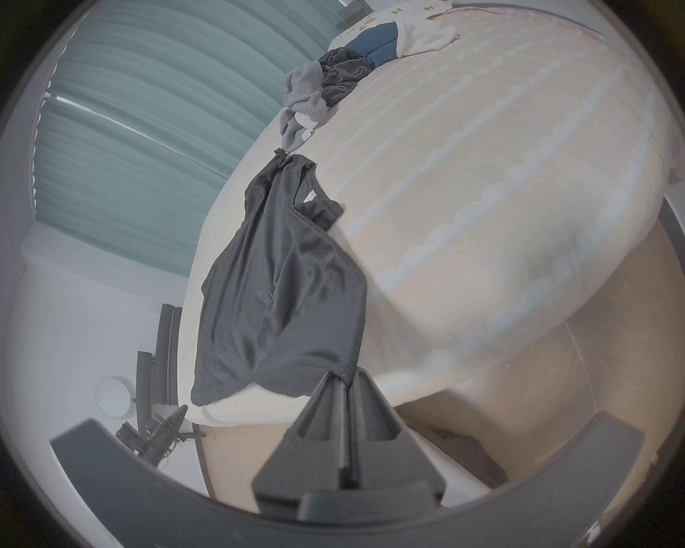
Report the point-to-point distance between point 349,259 and point 376,238. (in m)
0.034 meters
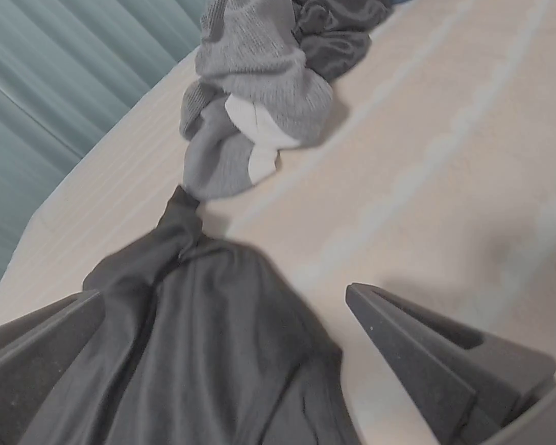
Report the point-to-point distance between point 299,149 and point 328,66. (in m)
0.096 meters
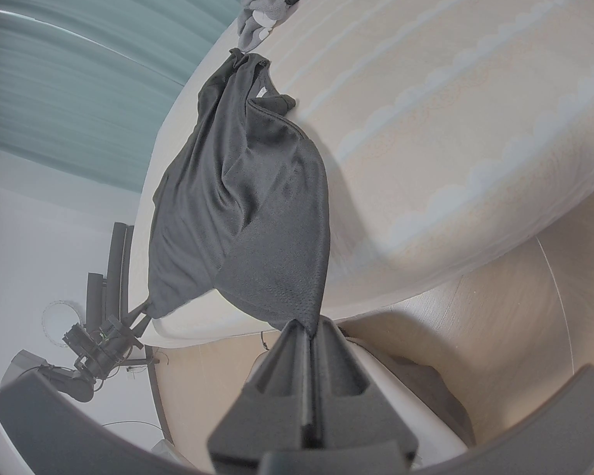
Report the point-to-point distance between point 320,114 and point 435,48. (in m)
0.119 meters
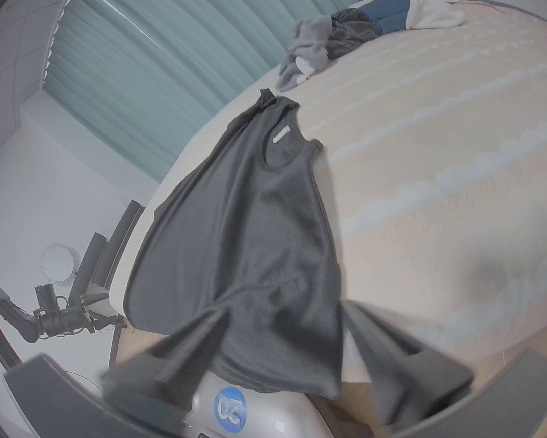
Report the point-to-point distance between point 370,263 and point 254,74. (in m)
1.746 meters
